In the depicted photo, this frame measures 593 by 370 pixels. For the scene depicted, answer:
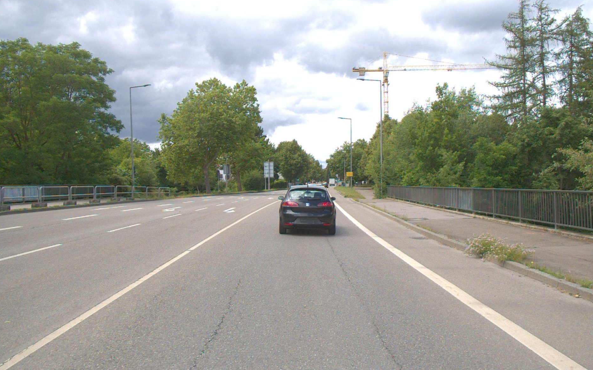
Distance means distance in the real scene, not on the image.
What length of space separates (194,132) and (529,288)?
56.7 meters

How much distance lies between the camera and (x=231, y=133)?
212 feet

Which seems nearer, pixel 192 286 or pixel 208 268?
pixel 192 286

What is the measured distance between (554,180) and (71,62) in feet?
109

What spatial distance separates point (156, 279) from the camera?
8034 mm

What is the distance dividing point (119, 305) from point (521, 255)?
7174mm

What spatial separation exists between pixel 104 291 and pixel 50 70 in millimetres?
35909

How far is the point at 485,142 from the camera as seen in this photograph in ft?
114

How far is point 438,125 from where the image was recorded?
3725cm

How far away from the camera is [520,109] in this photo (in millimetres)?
38219

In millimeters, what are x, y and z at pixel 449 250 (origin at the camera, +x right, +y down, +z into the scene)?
(3586, 1464, 11999)

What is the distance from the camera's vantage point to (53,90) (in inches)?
1424

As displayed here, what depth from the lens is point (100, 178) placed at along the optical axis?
43.4 m

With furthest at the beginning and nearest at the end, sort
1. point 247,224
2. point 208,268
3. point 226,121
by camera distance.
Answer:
point 226,121 → point 247,224 → point 208,268

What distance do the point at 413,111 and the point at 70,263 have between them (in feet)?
115

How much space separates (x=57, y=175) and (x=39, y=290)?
115ft

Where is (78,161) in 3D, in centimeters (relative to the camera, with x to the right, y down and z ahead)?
(-1811, -189, 4258)

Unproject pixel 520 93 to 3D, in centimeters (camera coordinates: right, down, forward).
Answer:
(1733, -678, 3927)

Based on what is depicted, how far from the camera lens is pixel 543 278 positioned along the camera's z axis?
8.29 m

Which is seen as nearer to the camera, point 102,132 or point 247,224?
point 247,224

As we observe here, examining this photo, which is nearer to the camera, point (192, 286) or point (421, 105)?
point (192, 286)

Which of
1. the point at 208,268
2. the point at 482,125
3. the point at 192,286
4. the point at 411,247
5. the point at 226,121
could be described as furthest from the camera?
the point at 226,121

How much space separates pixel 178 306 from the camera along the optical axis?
628 centimetres
